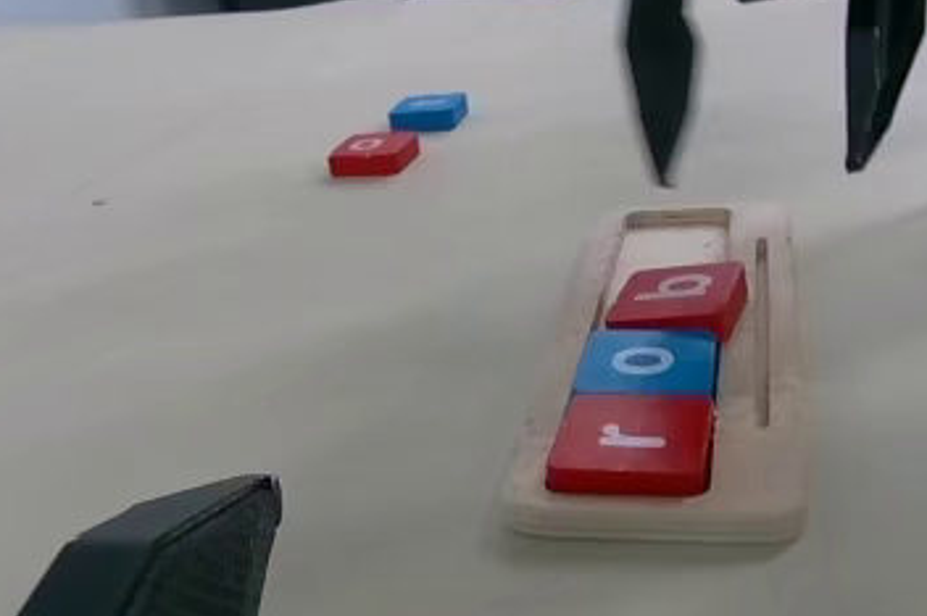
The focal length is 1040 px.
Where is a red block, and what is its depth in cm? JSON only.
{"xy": [622, 446], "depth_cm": 20.9}
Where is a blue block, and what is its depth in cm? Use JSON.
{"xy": [628, 361], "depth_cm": 23.9}
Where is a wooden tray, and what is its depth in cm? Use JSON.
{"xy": [751, 501], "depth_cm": 19.6}
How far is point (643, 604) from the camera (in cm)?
18.6
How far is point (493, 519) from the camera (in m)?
0.212
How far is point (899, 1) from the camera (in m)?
0.237
